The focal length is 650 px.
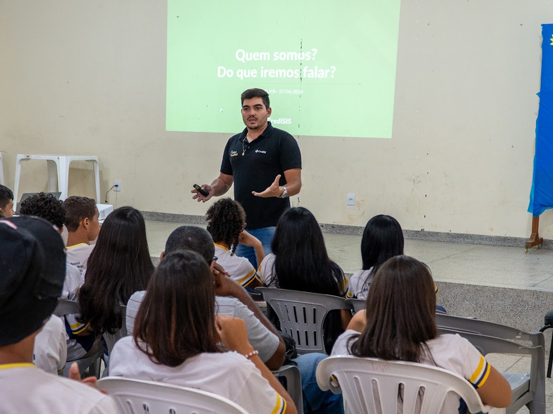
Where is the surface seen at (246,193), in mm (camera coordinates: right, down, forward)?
(-176, -79, 3842)

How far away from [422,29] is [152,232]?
10.6ft

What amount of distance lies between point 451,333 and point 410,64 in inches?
175

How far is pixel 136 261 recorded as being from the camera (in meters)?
2.43

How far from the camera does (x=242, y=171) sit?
12.7 ft

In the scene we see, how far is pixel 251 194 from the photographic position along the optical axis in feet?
12.5

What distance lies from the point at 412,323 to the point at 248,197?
215 cm

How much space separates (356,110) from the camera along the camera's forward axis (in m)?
6.48

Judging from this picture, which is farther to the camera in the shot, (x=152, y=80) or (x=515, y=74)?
(x=152, y=80)

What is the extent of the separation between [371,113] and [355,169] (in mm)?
581

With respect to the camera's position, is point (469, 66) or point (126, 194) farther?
point (126, 194)

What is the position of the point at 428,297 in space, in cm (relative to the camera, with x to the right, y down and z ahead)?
(42, 25, 181)

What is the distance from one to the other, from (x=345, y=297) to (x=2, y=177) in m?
6.03

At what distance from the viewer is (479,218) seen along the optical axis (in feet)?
20.5

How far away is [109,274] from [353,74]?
455 cm

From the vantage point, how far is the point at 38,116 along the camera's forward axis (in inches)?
303

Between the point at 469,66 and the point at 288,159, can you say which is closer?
the point at 288,159

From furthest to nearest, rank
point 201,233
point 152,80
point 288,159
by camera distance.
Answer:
point 152,80 > point 288,159 > point 201,233

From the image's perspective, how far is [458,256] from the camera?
18.1ft

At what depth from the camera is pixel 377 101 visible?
252 inches

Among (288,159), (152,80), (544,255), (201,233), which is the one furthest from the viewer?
(152,80)

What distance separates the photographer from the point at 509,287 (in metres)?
4.23

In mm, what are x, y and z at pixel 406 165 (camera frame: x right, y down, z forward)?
(1274, -404, 6435)
